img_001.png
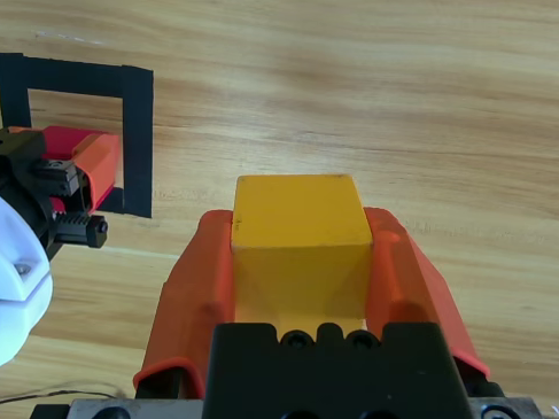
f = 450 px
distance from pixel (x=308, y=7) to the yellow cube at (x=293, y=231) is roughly 7.1 in
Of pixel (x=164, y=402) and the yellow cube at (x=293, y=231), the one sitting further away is the yellow cube at (x=293, y=231).
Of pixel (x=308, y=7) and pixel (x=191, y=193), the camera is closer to pixel (x=308, y=7).
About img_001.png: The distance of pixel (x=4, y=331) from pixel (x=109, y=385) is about 9.3 in.
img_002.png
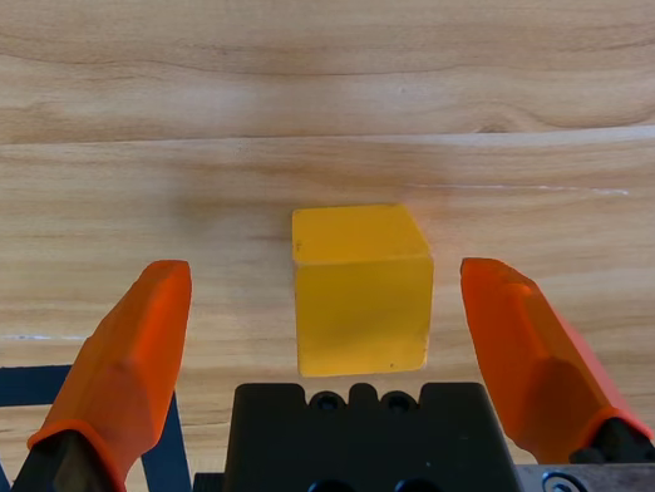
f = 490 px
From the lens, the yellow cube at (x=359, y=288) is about 5.2 in away.
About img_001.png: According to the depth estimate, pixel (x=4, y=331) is 6.9 in from the camera.
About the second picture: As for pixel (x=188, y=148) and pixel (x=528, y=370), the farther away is pixel (x=188, y=148).
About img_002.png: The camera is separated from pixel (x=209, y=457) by 8.5 in.
